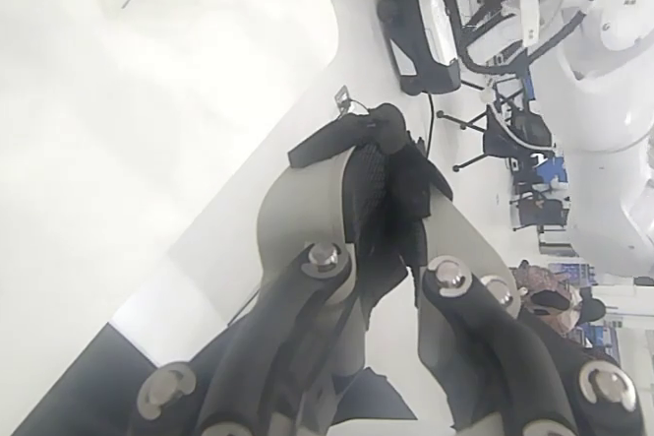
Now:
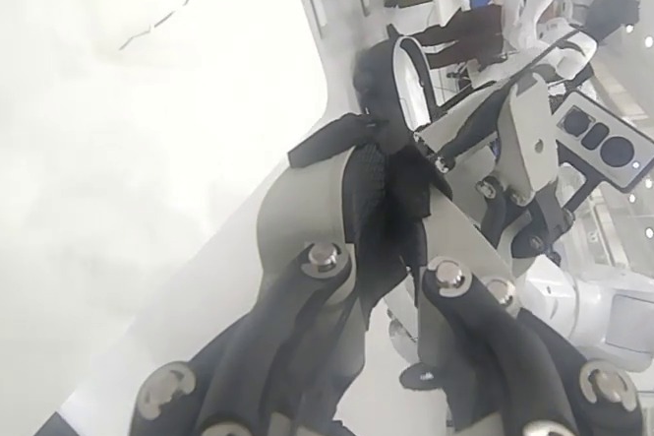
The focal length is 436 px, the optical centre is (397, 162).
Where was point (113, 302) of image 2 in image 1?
[139, 241]
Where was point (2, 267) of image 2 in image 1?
[38, 214]
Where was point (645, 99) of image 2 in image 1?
out of view
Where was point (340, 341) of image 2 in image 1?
on the gripper
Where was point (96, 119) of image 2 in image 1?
[107, 77]
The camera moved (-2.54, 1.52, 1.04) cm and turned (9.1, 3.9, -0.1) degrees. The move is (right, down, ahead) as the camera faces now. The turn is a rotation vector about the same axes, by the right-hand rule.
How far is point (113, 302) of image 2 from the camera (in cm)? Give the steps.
Same point in image 1: (139, 241)
Lens distortion: small
Corrected for the turn = (139, 241) rotated by (-9.1, -3.9, 0.1) degrees = (84, 320)
Shift in x = 84 − 113 = -29 px
Pixels from centre = 84 − 397 = -313 px
Depth = (focal length × move right − pixels from centre × move ahead) / shift = (436 × (-2.54) − (-313) × 1.04) / (-29) = (-1107.44 − (-325.52)) / (-29) = -781.92 / (-29) = 27.0 cm
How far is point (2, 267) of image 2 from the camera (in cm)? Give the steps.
Same point in image 1: (38, 214)
Lens distortion: small
Corrected for the turn = (38, 214) rotated by (-9.1, -3.9, 0.1) degrees = (-29, 291)
Shift in x = -29 − 2 = -31 px
Pixels from centre = -29 − 397 = -426 px
Depth = (focal length × move right − pixels from centre × move ahead) / shift = (436 × (-2.54) − (-426) × 1.04) / (-31) = (-1107.44 − (-443.04)) / (-31) = -664.4 / (-31) = 21.4 cm
